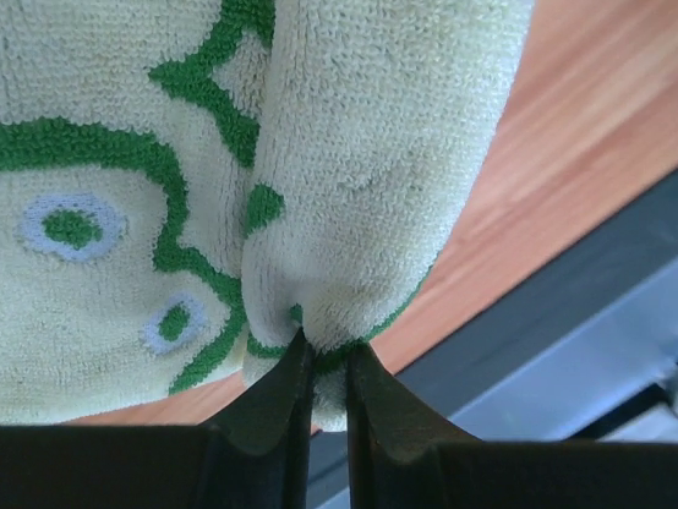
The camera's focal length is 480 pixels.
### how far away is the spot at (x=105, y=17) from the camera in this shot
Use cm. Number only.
8.5

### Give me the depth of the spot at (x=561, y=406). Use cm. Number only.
52.4

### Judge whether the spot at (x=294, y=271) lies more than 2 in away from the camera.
yes

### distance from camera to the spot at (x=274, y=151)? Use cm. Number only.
9.9

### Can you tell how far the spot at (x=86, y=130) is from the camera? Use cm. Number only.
9.3

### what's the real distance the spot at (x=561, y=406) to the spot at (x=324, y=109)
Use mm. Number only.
538

